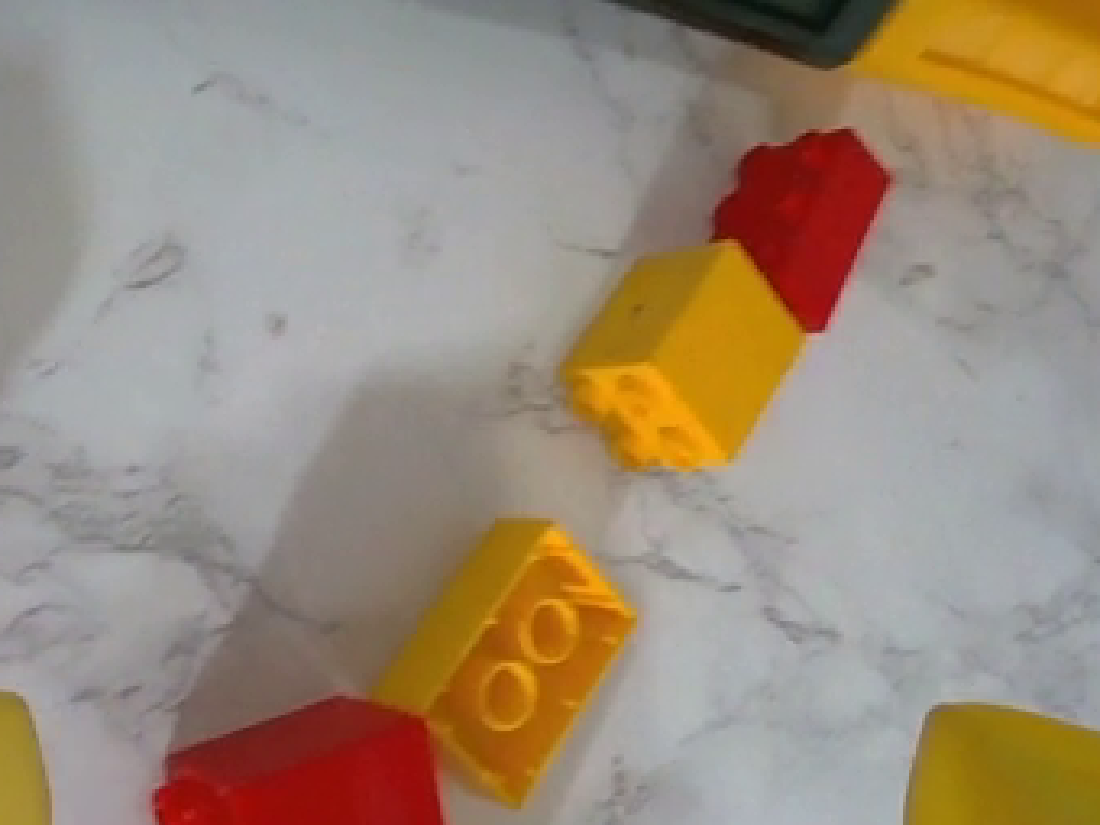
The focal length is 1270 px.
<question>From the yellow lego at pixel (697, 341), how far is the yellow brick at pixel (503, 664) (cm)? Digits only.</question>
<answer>7.8</answer>
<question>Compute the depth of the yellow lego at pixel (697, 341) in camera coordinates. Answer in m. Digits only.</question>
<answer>0.267</answer>
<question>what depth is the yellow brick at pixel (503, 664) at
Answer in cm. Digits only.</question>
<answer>24.6</answer>
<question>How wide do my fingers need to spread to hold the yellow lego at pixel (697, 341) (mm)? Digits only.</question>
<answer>42</answer>
